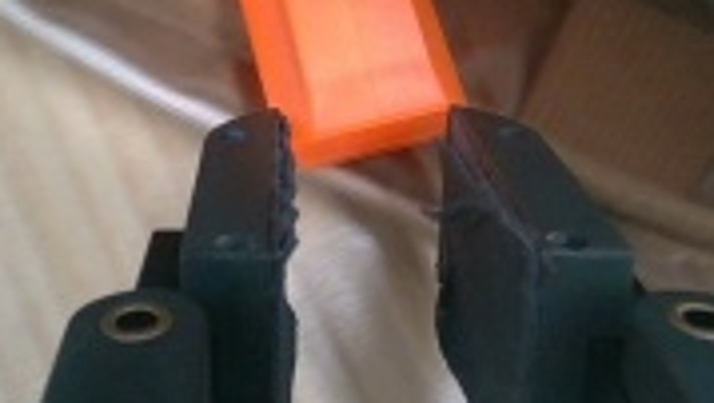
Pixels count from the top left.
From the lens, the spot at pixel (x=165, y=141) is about 12.6 cm away.
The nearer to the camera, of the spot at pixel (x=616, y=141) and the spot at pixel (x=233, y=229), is the spot at pixel (x=233, y=229).
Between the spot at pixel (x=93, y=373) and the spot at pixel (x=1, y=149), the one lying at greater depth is the spot at pixel (x=1, y=149).
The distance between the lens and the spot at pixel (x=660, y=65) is 11.7 cm.
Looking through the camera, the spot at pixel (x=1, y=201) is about 12.2 cm away.
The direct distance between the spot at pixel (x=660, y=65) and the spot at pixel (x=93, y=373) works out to 8.6 cm.
